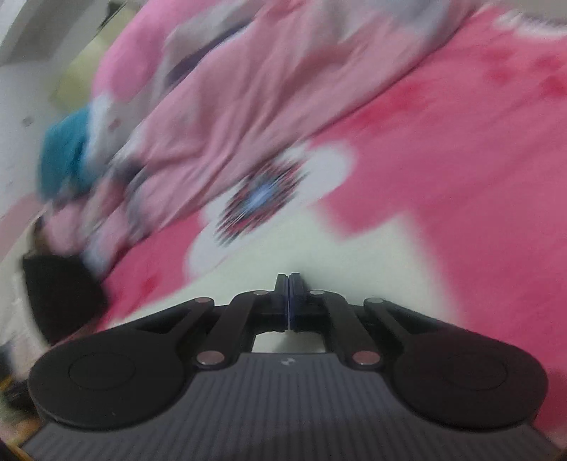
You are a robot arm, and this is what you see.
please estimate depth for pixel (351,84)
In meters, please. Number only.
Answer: 0.347
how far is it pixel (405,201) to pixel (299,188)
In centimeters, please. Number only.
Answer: 14.8
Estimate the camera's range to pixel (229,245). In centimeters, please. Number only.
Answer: 33.3
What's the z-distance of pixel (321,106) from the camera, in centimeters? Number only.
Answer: 35.9
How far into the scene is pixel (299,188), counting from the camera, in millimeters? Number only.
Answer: 322
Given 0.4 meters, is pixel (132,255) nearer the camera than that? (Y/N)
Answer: N
